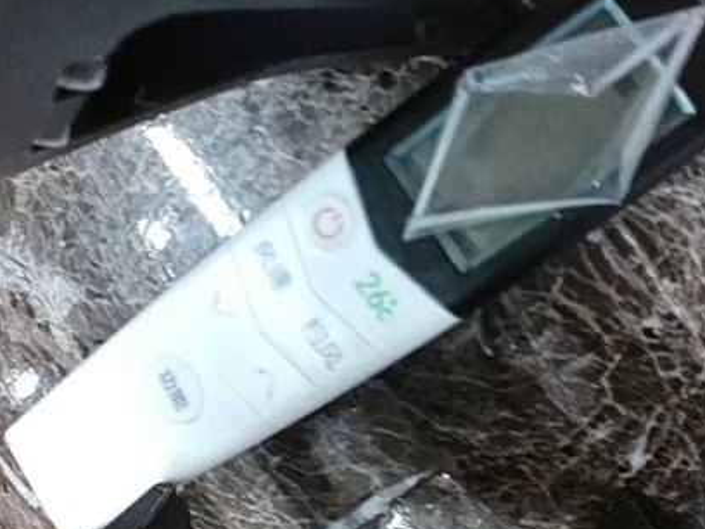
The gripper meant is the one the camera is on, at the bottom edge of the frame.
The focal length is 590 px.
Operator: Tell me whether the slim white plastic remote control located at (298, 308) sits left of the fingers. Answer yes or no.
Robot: Yes
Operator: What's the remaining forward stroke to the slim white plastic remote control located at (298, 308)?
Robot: Approx. 6mm.
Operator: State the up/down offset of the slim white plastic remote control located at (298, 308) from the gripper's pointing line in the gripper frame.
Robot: It's 41mm up.
